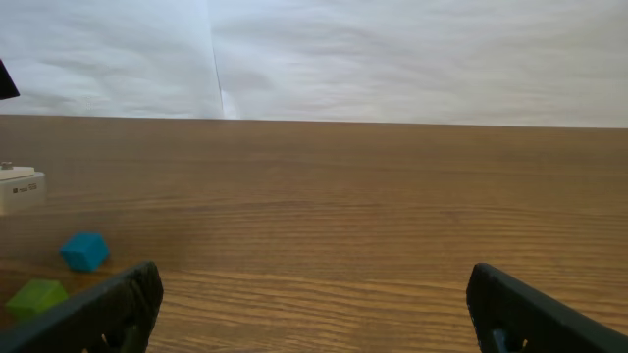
<question>left or right: which way must the small blue plastic cube at (83, 250) be moved to line up with the gripper?
(A) right
(B) left</question>
<answer>(A) right</answer>
<question>Determine whether the small green plastic cube at (42, 293) lies to the left or right of the gripper fingers in image coordinates.
(A) right
(B) left</question>
<answer>(B) left</answer>
